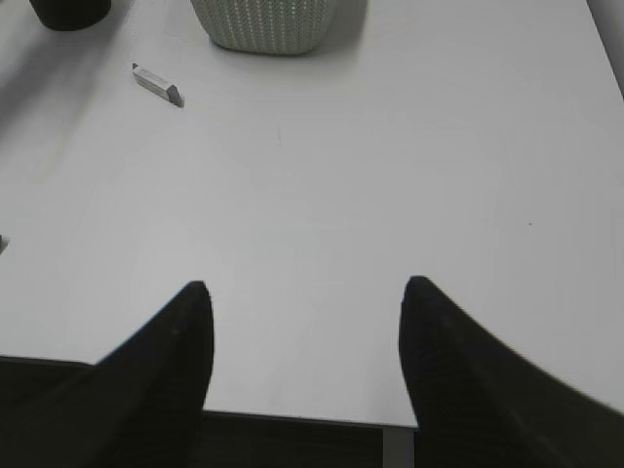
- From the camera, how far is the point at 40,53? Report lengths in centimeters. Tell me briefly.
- Depth: 48.2 cm.
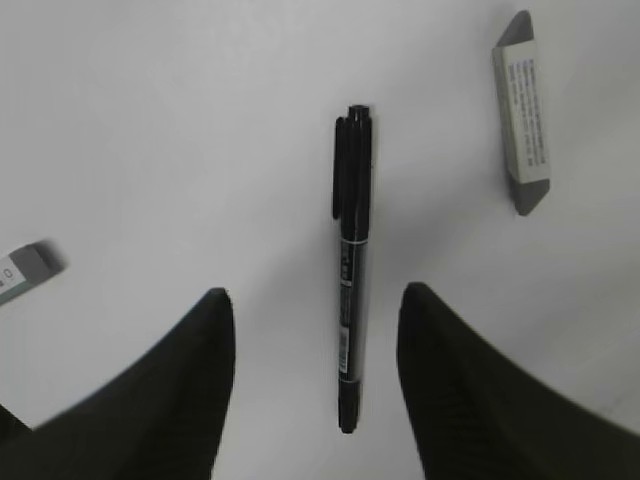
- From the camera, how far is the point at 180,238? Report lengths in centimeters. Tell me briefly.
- Depth: 19.4 cm.
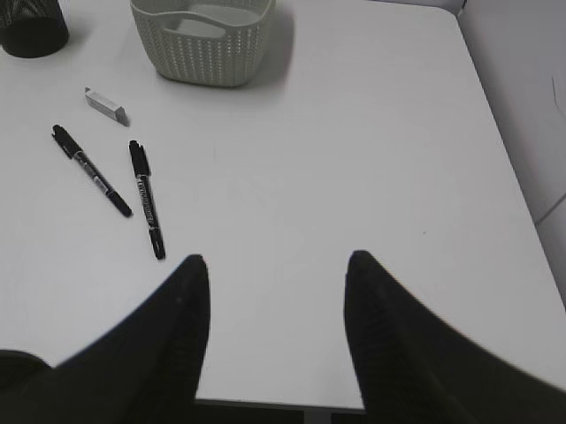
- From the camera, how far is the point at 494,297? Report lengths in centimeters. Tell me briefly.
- Depth: 37.6 cm.
